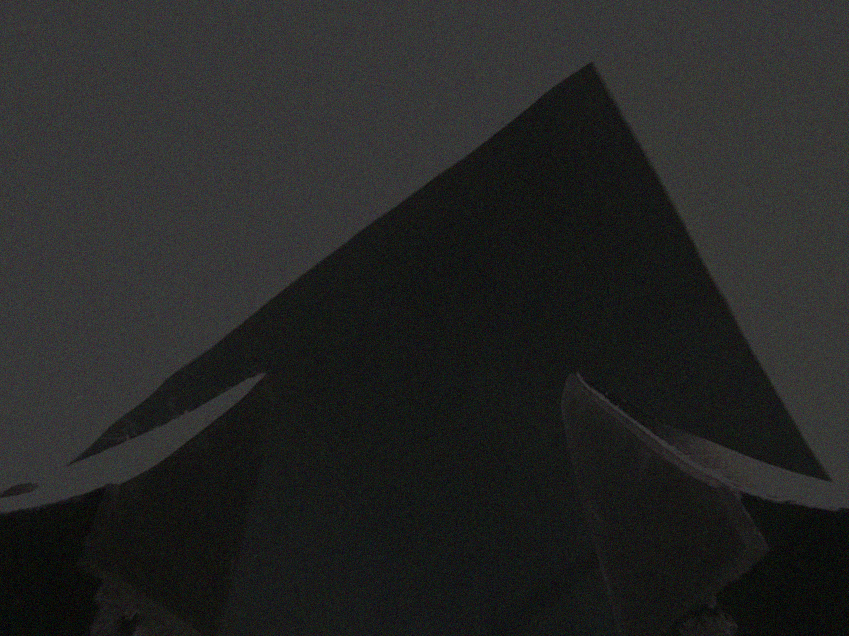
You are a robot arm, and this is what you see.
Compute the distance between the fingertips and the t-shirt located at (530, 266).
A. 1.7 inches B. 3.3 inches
B.

